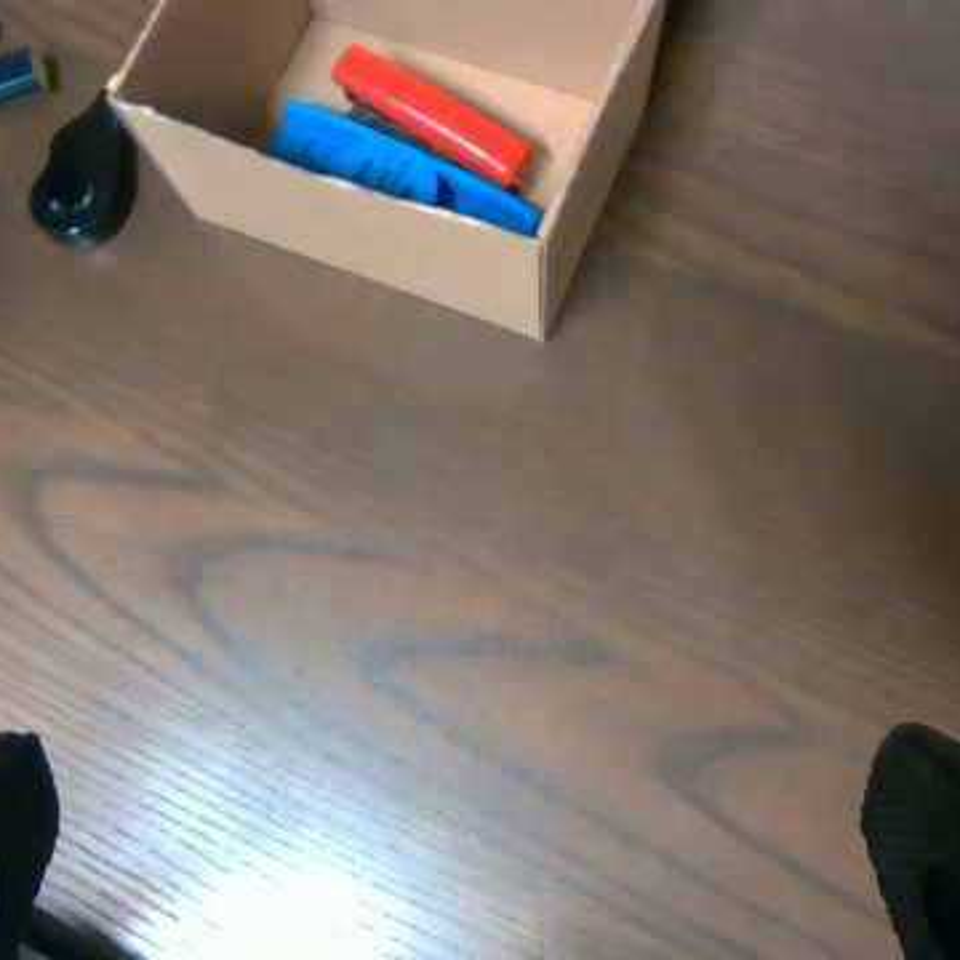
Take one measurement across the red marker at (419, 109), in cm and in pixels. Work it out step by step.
Actual size ≈ 10.2 cm
Edges: (337, 61), (522, 169)
Apparent size = √((522 − 337)² + (169 − 61)²) = 214 px
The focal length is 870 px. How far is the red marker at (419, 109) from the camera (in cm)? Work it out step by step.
Depth = focal length × actual size ÷ apparent size = 870 × 10.2 ÷ 214 = 41.5 cm
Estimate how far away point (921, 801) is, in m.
0.083
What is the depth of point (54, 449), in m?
0.422
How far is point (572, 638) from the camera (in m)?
0.379
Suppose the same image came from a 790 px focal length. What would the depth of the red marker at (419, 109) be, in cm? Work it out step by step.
Depth = focal length × actual size ÷ apparent size = 790 × 10.2 ÷ 214 = 37.7 cm
